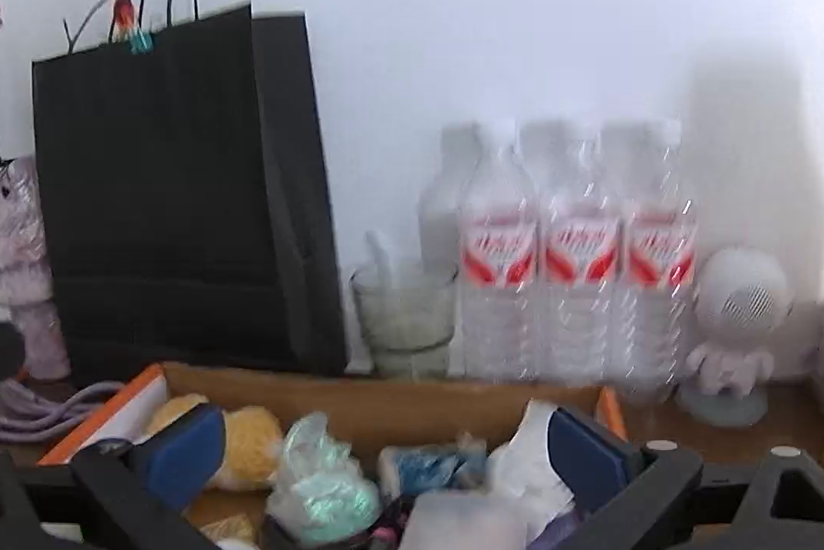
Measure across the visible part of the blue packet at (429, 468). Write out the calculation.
Physical size ≈ 6.7 cm
Opposite edges: (378, 475), (486, 462)
Apparent size = √((486 − 378)² + (475 − 462)²) = 109 px
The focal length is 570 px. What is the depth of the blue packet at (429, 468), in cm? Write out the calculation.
Depth = focal length × physical size / apparent size = 570 × 6.7 / 109 = 35.0 cm
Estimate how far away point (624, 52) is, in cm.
39.0
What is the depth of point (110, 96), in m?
0.404
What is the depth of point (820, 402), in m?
0.381
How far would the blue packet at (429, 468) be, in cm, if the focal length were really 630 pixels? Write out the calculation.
Depth = focal length × physical size / apparent size = 630 × 6.7 / 109 = 38.7 cm
